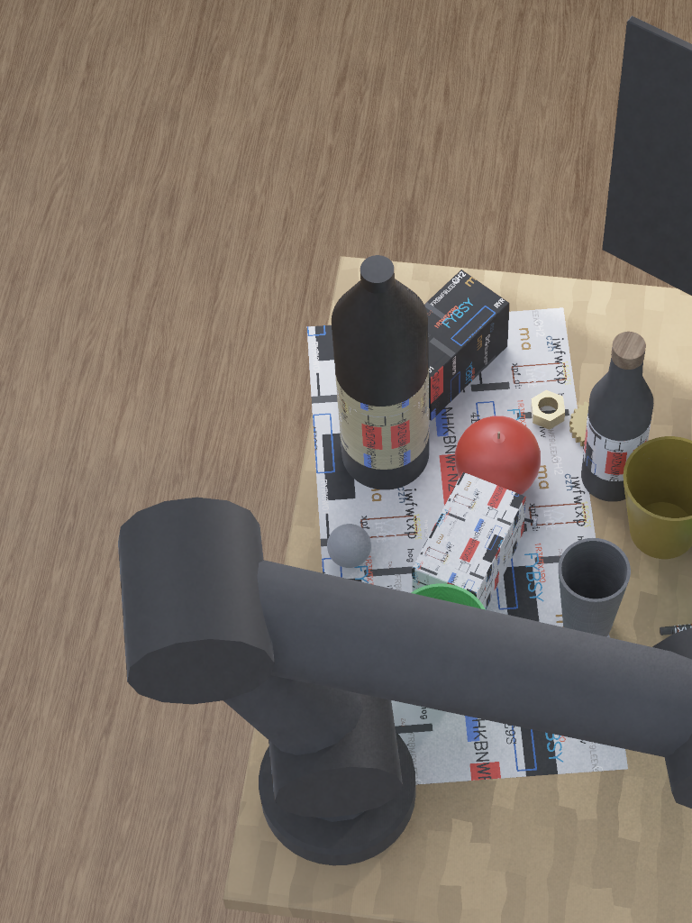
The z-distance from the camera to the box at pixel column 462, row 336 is 2.07 metres.
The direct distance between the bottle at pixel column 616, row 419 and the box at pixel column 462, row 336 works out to 0.21 metres.
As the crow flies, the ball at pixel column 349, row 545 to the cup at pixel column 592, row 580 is 0.23 metres.
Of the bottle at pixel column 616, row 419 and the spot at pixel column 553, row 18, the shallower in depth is the bottle at pixel column 616, row 419.
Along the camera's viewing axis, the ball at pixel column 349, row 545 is 2.00 metres out.
